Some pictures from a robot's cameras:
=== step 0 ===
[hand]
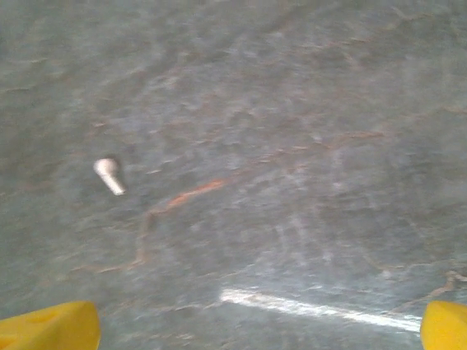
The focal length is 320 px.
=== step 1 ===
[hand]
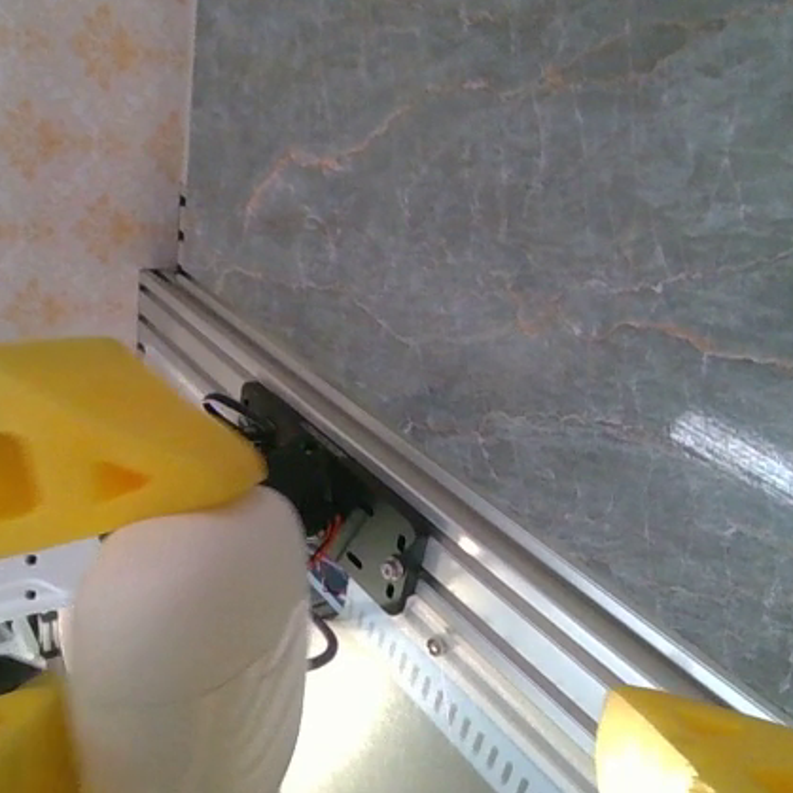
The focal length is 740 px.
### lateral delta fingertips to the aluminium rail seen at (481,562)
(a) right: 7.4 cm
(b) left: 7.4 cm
(a) right: 7.4 cm

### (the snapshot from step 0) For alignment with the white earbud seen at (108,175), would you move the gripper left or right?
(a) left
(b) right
(a) left

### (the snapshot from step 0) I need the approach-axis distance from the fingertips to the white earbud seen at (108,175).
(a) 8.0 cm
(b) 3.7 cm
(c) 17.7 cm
(c) 17.7 cm

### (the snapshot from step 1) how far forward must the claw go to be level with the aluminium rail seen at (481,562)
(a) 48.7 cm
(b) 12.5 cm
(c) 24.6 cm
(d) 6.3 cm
(c) 24.6 cm

